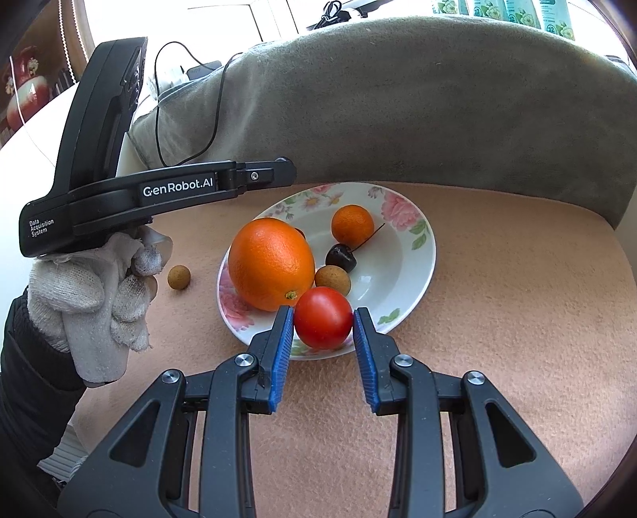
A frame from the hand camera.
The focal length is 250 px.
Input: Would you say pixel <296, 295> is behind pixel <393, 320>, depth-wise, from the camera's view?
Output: yes
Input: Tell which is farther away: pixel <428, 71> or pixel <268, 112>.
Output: pixel <268, 112>
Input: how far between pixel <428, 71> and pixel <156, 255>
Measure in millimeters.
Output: roughly 241 mm
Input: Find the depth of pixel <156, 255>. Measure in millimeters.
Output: roughly 124 mm
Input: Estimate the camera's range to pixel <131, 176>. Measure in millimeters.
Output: roughly 72 mm
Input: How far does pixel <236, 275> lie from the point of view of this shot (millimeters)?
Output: roughly 169 mm
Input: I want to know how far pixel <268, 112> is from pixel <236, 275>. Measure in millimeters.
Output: roughly 168 mm
